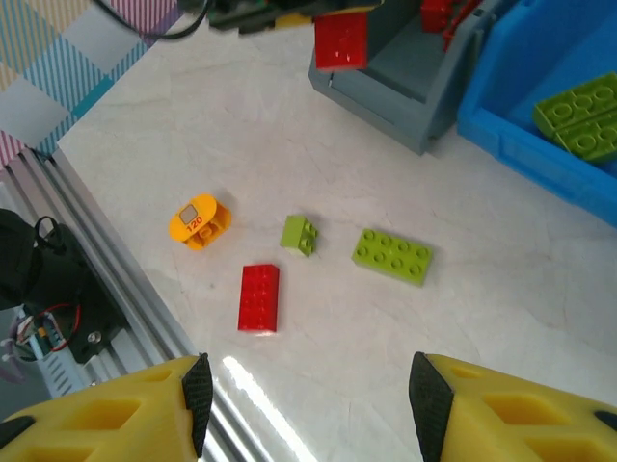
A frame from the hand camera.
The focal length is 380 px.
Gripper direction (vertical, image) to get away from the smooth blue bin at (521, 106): down.
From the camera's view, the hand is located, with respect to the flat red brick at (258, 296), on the right.
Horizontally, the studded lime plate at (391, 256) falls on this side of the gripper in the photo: right
